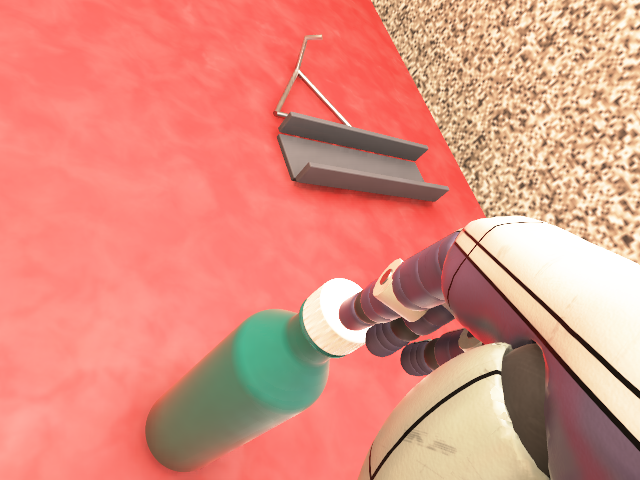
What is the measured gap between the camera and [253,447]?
395 millimetres

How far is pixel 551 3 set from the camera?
90.3 cm

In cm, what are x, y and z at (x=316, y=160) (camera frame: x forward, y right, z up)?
(63.7, -0.4, 10.2)

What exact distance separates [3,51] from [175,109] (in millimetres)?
164

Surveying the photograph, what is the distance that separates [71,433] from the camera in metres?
0.329

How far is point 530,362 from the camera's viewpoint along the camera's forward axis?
0.078 m

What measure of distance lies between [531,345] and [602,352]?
0.018m

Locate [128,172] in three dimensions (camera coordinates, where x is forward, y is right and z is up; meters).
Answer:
(0.469, -0.180, 0.064)

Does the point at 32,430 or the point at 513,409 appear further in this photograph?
the point at 32,430

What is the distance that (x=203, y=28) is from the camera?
66.5 cm

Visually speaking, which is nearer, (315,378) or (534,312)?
(534,312)

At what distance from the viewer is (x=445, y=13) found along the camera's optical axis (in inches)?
42.84

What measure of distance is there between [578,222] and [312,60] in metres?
0.523

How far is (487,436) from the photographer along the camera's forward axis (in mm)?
74

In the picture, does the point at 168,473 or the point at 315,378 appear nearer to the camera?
the point at 315,378

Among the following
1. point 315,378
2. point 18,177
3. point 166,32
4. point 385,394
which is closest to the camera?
point 315,378

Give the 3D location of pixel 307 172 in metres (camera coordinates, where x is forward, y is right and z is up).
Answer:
(0.578, -0.014, 0.078)

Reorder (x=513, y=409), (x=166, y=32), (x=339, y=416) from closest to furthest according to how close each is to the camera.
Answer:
(x=513, y=409), (x=339, y=416), (x=166, y=32)

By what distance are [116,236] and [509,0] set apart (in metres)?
0.897

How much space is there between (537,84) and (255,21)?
1.727 ft

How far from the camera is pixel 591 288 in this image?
7.7cm

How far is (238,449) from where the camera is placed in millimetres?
387

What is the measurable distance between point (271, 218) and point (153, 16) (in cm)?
30.5
